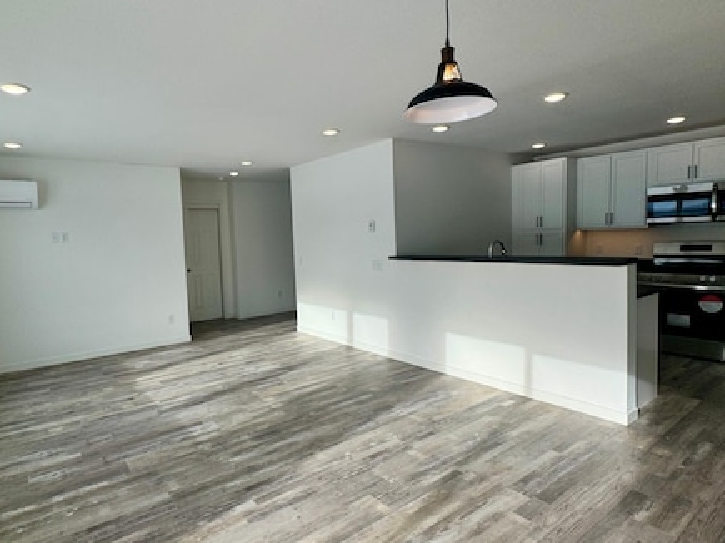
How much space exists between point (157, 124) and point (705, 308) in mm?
5841

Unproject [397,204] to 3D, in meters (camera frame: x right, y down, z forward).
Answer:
(0.36, -0.79, 5.02)

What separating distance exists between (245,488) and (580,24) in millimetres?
3182

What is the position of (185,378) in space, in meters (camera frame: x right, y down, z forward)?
(-1.94, 1.17, 4.39)

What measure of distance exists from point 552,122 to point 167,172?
4776 mm

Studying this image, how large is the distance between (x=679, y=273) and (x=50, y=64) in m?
6.12

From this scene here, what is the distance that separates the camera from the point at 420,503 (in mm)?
2395

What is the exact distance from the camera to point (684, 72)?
332cm

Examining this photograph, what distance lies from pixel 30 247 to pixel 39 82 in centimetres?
301

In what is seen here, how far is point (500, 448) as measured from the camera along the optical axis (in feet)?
9.99

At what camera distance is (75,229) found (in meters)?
4.95

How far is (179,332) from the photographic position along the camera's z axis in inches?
234

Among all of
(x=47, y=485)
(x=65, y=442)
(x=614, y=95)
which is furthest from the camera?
(x=614, y=95)

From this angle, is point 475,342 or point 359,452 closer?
point 359,452

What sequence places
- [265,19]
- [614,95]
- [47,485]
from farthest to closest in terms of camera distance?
[614,95]
[47,485]
[265,19]

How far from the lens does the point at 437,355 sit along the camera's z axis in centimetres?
473

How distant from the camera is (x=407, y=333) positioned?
503 cm

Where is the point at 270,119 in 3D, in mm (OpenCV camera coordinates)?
(-852, -1379, 3743)

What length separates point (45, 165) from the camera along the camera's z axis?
15.4ft

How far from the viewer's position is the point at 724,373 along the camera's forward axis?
4641 millimetres

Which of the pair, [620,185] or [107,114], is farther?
[620,185]

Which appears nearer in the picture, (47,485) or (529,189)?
(47,485)

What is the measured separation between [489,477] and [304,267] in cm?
434
